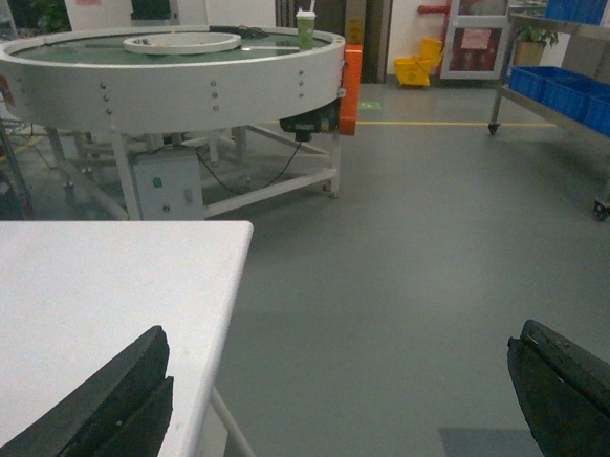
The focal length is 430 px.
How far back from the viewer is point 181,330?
0.466 metres

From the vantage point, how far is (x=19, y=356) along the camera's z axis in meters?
0.436

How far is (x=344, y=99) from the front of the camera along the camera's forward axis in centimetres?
212.4

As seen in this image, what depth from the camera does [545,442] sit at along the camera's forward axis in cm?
8.8

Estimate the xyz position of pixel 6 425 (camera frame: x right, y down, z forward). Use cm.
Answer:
(-26.0, 17.2, 36.7)

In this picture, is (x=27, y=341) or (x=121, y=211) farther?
(x=121, y=211)

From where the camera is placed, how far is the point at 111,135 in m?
1.595

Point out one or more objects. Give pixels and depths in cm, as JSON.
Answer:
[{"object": "white table", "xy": [77, 309], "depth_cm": 50.1}]

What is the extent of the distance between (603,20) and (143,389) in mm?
3126

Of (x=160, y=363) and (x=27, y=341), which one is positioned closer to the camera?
(x=160, y=363)

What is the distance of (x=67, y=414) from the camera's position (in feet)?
0.240

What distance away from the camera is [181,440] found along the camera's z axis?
35.0cm

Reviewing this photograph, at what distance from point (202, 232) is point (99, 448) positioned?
1.928 feet

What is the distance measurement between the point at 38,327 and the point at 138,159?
1.332 meters

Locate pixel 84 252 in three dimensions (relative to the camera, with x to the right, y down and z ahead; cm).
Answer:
(-31.8, 3.4, 61.0)

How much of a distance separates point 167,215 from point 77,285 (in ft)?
4.338

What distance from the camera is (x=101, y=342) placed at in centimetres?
45.2

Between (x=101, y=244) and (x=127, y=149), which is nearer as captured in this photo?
(x=101, y=244)
